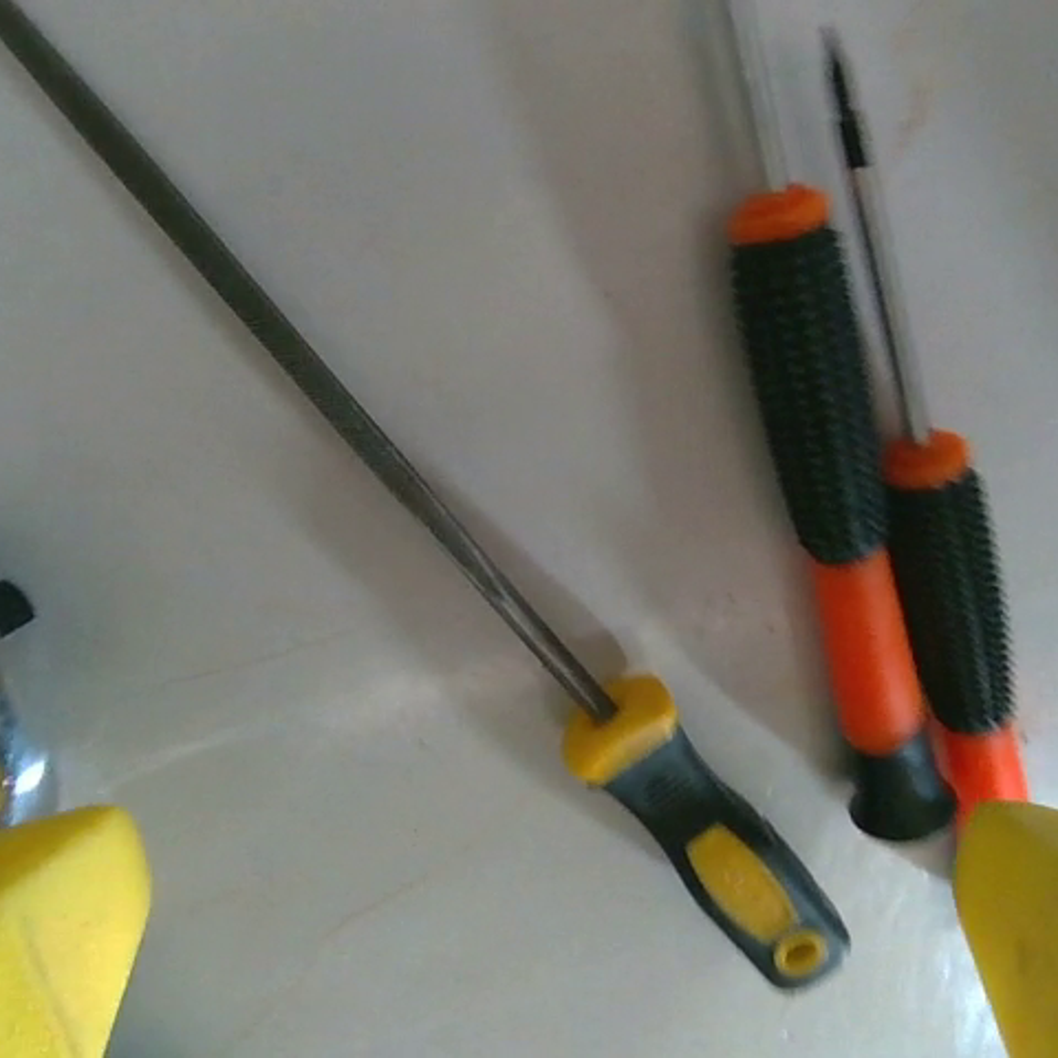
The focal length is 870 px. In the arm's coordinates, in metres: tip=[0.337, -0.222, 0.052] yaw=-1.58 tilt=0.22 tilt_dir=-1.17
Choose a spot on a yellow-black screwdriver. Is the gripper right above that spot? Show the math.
Yellow-black screwdriver: pixel (710, 834)
Where the gripper would land: (503, 701)
Offset right in the picture ~ 0.027 m
Offset up in the picture ~ -0.019 m
Picture right, in the arm's axes = (cos(yaw), sin(yaw)) = (cos(-1.58), sin(-1.58)) = (-0.009, -1.000)
Picture up, in the arm's axes = (-sin(yaw), cos(yaw)) = (1.000, -0.009)
Move = offset right * picture right + offset up * picture up = 0.027 * (-0.009, -1.000) + (-0.019) * (1.000, -0.009) = (-0.019, -0.027) m
New position = tip + move = (0.337, -0.222) + (-0.019, -0.027) = (0.318, -0.249) m
Length of the move = sqrt((-0.019)**2 + (-0.027)**2) = 0.033 m
Lined up (within 0.02 m)? 0.033 >= 0.02, so no
